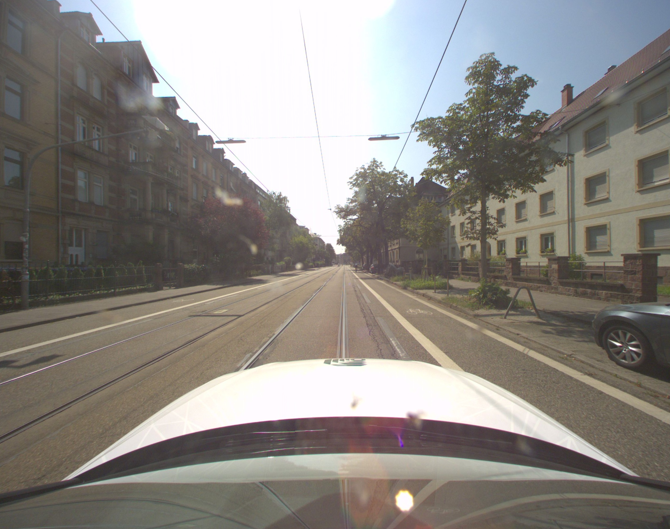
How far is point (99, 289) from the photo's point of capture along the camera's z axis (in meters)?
12.3

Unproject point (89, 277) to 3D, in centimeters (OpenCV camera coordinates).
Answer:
(-1115, 60, 1192)

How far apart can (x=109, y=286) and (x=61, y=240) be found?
21.9ft

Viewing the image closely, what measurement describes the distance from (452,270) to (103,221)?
27.6 metres

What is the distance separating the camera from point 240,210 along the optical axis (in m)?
26.0

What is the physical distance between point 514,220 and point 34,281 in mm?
29697

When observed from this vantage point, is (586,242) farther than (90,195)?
No

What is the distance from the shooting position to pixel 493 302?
836 centimetres

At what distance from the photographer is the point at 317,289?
15.4 meters

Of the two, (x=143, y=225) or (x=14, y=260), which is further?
(x=143, y=225)

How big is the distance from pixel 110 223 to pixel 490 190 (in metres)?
24.1

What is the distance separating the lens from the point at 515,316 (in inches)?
282

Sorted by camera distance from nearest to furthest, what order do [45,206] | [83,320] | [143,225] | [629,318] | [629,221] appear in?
[629,318]
[83,320]
[629,221]
[45,206]
[143,225]

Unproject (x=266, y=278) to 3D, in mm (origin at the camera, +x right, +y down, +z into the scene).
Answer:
(-7630, 1579, 28976)

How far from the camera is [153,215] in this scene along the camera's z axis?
20.5m

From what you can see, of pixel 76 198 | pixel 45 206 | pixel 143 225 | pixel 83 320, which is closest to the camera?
pixel 83 320

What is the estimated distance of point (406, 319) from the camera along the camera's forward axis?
7.04m

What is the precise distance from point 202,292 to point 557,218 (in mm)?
24033

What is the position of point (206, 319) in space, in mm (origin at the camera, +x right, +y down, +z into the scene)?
(-3609, 1521, 7307)

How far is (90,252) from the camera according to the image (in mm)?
17613

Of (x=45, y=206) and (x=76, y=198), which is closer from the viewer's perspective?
(x=45, y=206)

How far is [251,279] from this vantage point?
25535mm

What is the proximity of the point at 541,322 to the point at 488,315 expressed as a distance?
123 centimetres
